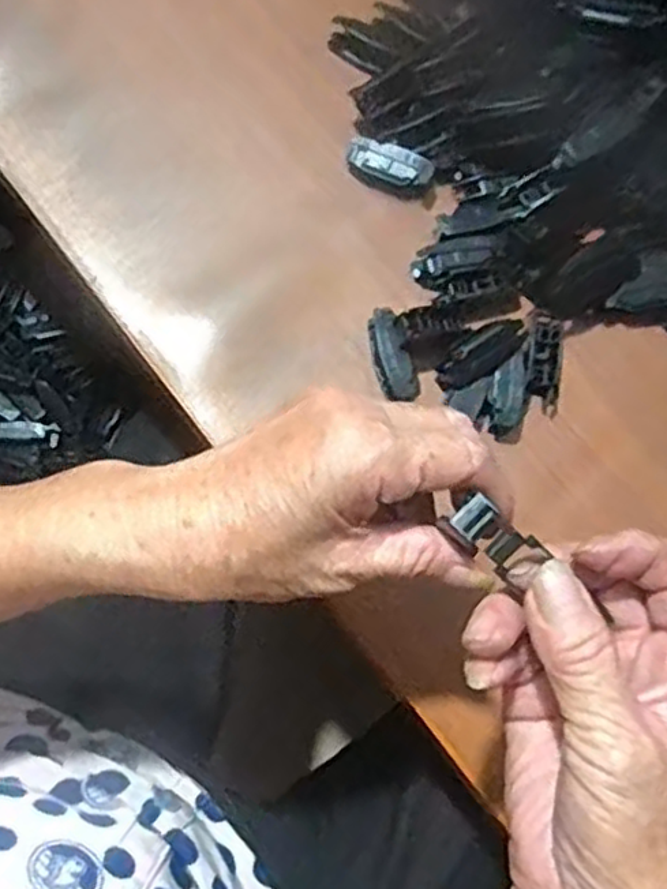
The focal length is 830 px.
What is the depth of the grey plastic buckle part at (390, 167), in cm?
44.6
